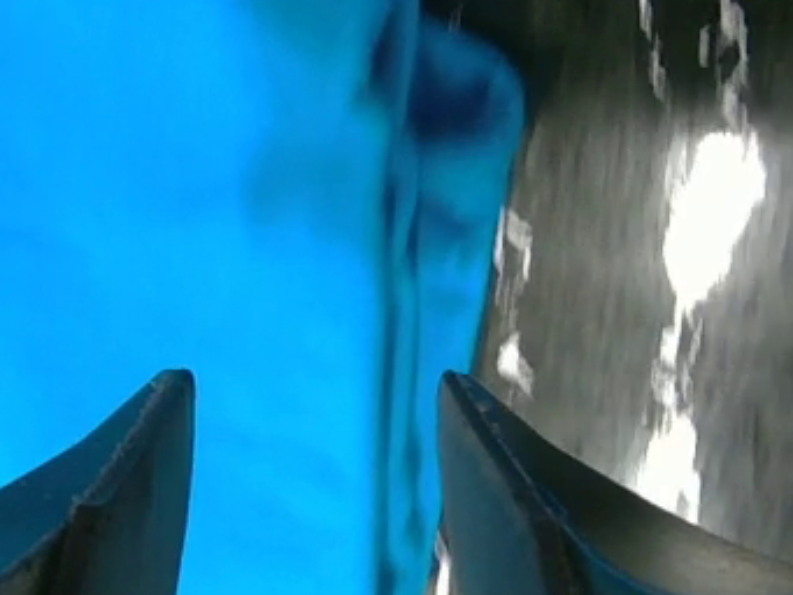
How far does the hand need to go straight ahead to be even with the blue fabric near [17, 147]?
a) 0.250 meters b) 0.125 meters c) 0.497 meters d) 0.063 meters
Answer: d
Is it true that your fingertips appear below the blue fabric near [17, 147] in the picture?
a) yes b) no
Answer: a
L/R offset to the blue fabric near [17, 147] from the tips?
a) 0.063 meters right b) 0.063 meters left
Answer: b
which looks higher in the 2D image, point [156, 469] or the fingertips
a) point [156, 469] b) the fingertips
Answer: b
